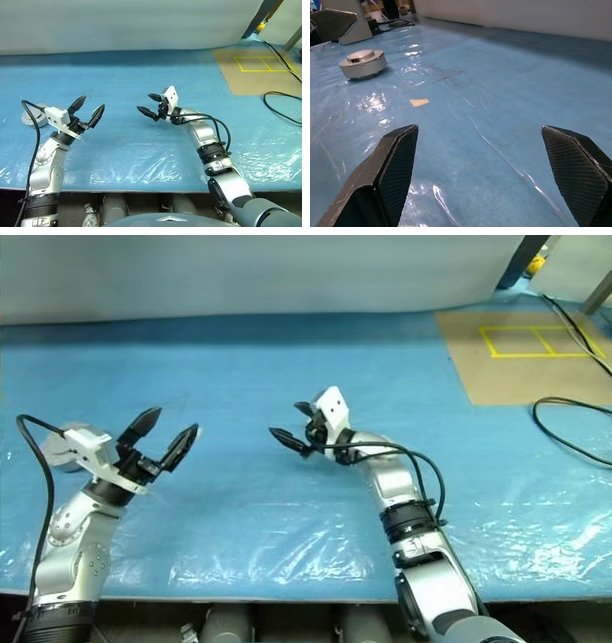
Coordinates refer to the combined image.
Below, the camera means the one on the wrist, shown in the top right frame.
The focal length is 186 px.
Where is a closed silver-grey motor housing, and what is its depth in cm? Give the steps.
Location: (362, 64)
Opposite edges: (342, 70), (384, 57)
Apparent size = √((384 − 342)² + (70 − 57)²) = 44 px
Real size ≈ 9.0 cm
Distance from the camera = focal length × real size / apparent size = 186 × 9.0 / 44 = 38.0 cm
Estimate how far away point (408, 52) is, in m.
0.522
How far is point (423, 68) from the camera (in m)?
0.407
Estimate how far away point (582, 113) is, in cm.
21.9
